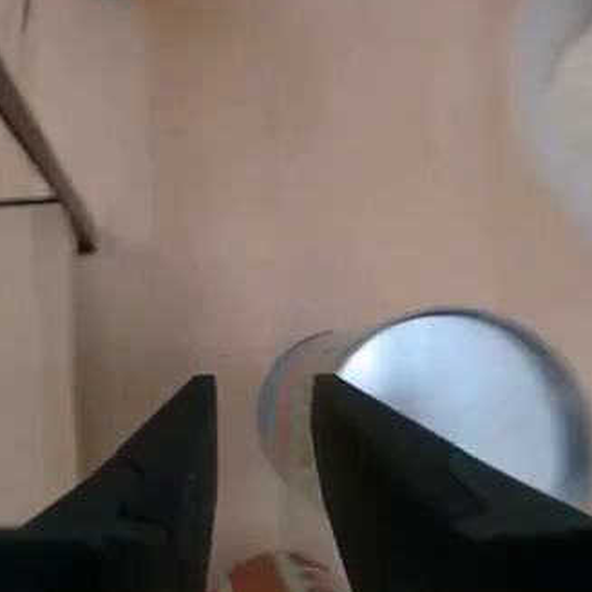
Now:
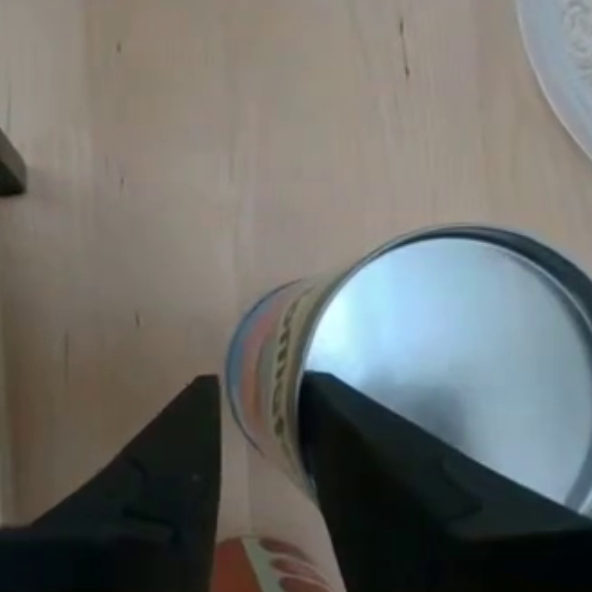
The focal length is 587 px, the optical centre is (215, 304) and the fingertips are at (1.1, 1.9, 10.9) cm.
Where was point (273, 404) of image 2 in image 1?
[303, 438]
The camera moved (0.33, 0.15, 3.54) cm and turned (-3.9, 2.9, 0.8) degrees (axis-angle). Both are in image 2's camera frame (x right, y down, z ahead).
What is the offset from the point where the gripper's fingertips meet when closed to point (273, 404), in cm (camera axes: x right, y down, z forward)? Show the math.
Match in image 1: (303, 438)
Lens distortion: small
Without the rotation = (303, 438) rotated by (3.9, -2.9, -0.8) degrees = (273, 395)
Disparity in y = 395 − 404 = -9 px, too small to triangulate
Depth ≈ 11.5 cm
Right of the camera = (x − centre x) × depth / focal length = (273 − 215) × 11.5 / 587 = 1.1 cm
Down from the camera = (y − centre y) × depth / focal length = (404 − 304) × 11.5 / 587 = 2.0 cm
From the fingertips = (right, down, depth) − fingertips = (1.1, 2.0, 11.5) − (1.1, 1.9, 10.9) = (0.0, 0.1, 0.6) cm
Between the fingers? maybe
